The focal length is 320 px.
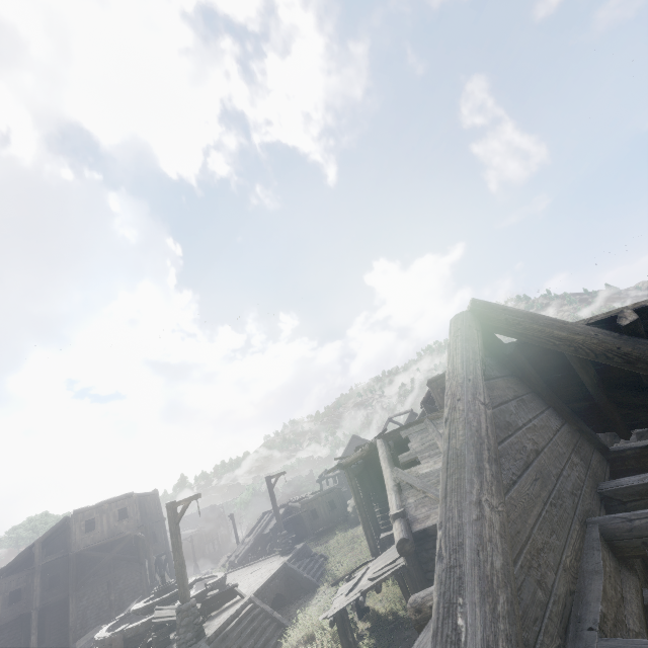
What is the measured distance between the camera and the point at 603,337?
14.6 ft

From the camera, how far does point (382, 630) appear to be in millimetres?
10781

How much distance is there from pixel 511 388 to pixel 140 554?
36.2 metres

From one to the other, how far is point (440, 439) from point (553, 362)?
923 cm

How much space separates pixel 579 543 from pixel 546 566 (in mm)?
1171

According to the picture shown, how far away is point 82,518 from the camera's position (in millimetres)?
26938

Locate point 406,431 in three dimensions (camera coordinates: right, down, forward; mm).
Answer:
(3981, 5203, 15633)

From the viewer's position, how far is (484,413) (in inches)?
119

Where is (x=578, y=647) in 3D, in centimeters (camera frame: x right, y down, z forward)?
(184, 233, 234)

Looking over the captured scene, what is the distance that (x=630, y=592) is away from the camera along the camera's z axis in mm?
3367

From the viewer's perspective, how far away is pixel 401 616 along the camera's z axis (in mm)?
11180

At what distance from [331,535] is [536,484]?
103 ft

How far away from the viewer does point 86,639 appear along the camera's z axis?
17.1 metres

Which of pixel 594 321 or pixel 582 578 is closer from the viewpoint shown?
pixel 582 578

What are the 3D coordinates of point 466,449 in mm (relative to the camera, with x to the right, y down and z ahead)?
(1169, 1027, 2662)

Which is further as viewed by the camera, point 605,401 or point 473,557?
point 605,401

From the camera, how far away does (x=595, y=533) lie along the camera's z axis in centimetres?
371

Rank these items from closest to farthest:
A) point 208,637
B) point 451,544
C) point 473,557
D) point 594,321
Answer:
point 473,557 → point 451,544 → point 594,321 → point 208,637

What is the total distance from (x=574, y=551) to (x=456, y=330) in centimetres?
265

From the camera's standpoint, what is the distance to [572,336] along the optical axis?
4535 millimetres

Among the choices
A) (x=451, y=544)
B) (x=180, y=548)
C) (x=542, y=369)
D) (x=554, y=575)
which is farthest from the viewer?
(x=180, y=548)

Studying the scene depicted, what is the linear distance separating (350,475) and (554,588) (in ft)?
47.2

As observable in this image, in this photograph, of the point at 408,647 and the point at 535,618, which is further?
the point at 408,647
